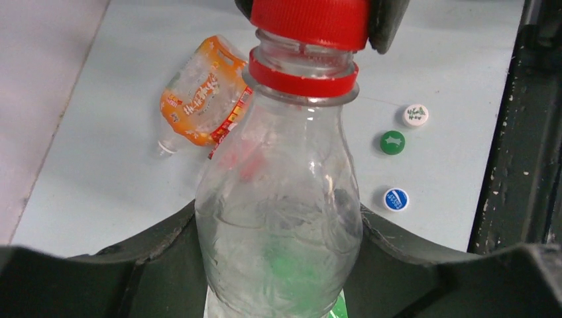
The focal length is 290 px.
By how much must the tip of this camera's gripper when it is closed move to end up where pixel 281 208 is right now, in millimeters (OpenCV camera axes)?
(2, -3, -63)

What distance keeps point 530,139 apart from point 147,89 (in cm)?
56.3

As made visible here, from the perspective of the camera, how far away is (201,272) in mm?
112

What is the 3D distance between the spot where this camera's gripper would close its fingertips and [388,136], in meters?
0.254

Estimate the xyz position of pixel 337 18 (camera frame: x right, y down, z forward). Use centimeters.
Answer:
(1.1, -2.9, 5.9)

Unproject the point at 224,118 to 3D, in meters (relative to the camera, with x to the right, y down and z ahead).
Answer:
(-0.079, -0.057, 0.389)

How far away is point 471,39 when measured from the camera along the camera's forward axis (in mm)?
366

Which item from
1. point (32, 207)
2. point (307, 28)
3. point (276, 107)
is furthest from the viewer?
point (32, 207)

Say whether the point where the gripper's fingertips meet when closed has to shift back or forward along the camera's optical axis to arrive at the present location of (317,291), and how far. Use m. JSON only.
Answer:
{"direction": "back", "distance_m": 0.053}

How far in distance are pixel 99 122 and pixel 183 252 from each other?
21.03 inches

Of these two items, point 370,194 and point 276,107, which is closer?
point 276,107

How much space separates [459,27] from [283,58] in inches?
16.17

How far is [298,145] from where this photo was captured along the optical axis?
86 mm

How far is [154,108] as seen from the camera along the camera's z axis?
48.9 cm

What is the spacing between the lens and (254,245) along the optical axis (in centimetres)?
9.0

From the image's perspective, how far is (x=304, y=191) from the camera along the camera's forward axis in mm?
87

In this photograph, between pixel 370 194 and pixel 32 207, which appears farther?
pixel 32 207

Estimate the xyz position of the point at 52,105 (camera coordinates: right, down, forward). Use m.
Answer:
(-0.449, -0.105, 0.549)

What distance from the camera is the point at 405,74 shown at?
381 mm

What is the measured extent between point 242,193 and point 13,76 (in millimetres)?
618

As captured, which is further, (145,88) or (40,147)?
(40,147)

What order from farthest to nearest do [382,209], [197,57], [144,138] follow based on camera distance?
[144,138], [197,57], [382,209]

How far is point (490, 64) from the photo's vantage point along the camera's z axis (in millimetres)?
354

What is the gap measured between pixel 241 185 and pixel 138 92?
502 millimetres

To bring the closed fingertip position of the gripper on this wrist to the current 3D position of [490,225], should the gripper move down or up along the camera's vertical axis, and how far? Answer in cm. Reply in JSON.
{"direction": "down", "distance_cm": 5.7}

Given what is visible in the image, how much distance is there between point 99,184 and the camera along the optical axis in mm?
490

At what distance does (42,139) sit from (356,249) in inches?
26.36
